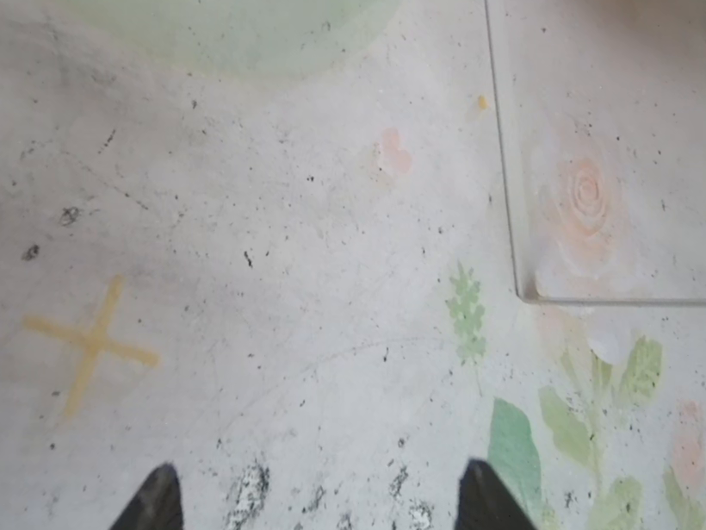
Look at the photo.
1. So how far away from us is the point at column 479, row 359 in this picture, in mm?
Estimated at 234 millimeters.
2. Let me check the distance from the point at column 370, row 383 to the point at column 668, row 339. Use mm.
My estimate is 227 millimeters.
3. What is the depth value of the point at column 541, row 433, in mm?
I'd estimate 259 millimeters.
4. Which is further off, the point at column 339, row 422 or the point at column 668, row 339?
That would be the point at column 668, row 339.
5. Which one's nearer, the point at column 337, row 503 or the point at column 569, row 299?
The point at column 337, row 503 is nearer.
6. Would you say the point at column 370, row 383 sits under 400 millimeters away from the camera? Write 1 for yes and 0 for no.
1
